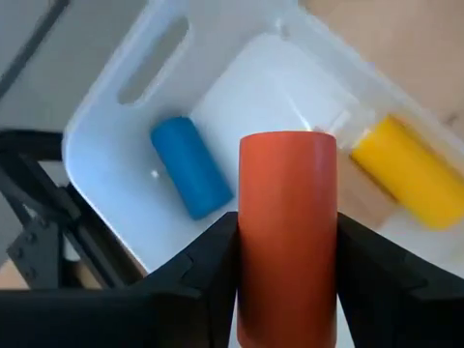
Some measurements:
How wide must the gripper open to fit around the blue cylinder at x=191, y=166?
Edge to edge, the blue cylinder at x=191, y=166 spans 29 millimeters.
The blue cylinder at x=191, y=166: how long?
Tip to tip, the blue cylinder at x=191, y=166 measures about 66 millimeters.
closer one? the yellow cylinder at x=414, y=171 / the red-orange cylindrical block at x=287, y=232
The nearer to the camera, of the yellow cylinder at x=414, y=171 and the red-orange cylindrical block at x=287, y=232, is the red-orange cylindrical block.
